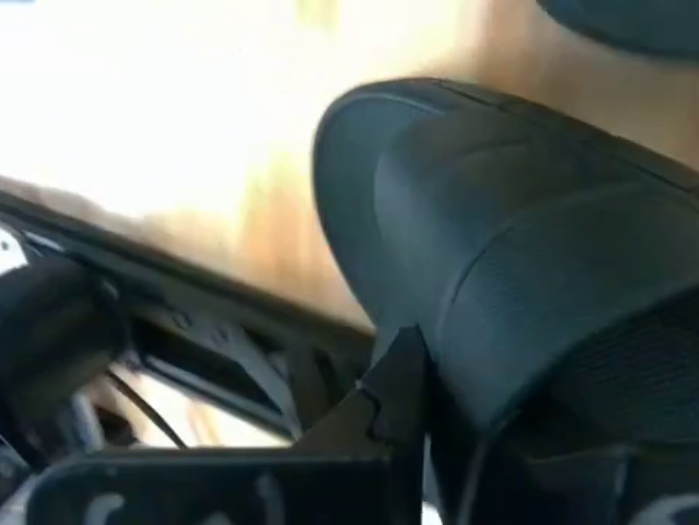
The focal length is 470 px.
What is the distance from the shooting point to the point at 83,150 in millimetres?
236

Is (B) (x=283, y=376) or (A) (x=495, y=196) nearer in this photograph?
(A) (x=495, y=196)

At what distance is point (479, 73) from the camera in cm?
14.9

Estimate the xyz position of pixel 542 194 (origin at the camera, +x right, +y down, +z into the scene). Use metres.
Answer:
(0.042, -0.015, 0.099)

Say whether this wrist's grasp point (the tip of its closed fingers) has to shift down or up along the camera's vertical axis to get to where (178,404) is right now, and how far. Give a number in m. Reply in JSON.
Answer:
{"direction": "down", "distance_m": 0.071}

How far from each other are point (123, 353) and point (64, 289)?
0.167 ft

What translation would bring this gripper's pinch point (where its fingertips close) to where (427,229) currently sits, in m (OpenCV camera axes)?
(0.000, -0.027, 0.005)

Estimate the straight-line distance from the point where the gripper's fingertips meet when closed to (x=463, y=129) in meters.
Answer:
0.061

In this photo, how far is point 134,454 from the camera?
3.7 cm

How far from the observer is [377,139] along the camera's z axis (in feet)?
0.519

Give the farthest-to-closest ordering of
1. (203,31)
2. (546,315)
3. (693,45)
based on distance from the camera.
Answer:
(203,31), (693,45), (546,315)

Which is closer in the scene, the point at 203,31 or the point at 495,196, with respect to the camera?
the point at 495,196

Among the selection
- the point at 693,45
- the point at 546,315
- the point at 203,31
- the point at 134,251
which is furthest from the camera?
the point at 134,251

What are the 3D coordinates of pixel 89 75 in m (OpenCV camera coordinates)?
(-0.111, -0.080, 0.211)

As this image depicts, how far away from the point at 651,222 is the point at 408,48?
99 mm

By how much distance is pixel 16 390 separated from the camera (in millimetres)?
207

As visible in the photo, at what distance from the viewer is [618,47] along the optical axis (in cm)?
12.8

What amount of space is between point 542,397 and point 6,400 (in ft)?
0.726

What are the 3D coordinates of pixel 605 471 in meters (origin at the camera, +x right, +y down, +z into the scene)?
(0.020, 0.017, 0.036)

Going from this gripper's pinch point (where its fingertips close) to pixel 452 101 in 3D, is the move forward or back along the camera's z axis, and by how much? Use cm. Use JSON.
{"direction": "forward", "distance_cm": 3.4}

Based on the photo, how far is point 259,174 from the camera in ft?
0.661

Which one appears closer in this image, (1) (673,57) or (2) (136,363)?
(1) (673,57)

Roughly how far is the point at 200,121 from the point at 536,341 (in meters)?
0.171

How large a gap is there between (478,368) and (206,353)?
204 millimetres

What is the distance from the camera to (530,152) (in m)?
0.115

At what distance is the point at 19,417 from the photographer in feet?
0.691

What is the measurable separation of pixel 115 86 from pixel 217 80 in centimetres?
5.3
